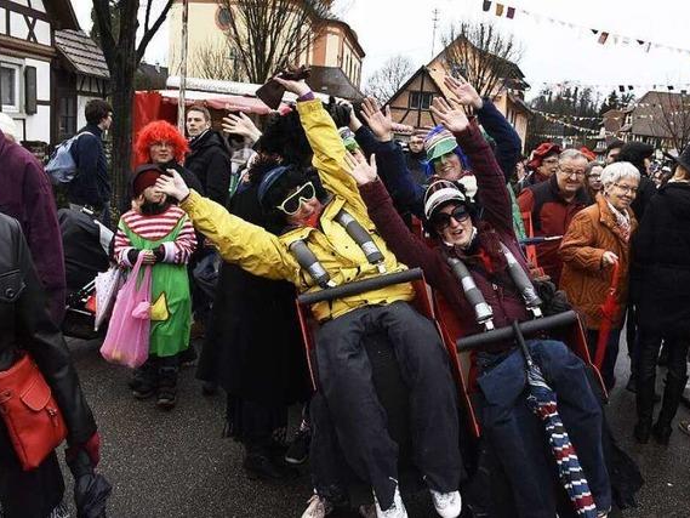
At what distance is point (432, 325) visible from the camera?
2888 millimetres

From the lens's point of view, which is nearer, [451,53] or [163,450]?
[163,450]

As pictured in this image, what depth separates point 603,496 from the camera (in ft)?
8.94

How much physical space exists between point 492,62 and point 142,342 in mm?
29816

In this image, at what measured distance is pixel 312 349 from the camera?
3.00 meters

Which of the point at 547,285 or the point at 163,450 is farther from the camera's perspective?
the point at 163,450

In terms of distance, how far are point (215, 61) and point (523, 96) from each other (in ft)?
89.6

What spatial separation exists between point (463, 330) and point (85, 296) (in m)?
3.43

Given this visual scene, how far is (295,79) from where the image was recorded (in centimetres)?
325

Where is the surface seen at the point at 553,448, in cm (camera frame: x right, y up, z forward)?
(88, -80, 270)

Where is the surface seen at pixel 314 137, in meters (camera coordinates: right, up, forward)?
(-0.15, 0.60, 3.15)

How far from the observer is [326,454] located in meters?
2.83

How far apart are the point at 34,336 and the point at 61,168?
5.32 meters

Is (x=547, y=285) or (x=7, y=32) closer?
(x=547, y=285)

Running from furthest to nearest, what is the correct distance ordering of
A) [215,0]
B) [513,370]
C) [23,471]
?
[215,0], [513,370], [23,471]

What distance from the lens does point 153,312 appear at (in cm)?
437

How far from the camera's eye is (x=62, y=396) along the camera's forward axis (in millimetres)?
2176

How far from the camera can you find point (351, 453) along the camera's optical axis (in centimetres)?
270

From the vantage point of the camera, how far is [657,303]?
4096mm

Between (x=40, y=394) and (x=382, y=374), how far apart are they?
4.46 ft

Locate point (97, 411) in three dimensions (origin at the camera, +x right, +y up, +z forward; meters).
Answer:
(-1.71, -1.06, 4.44)

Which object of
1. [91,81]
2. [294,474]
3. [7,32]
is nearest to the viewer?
[294,474]

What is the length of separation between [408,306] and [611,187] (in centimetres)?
221
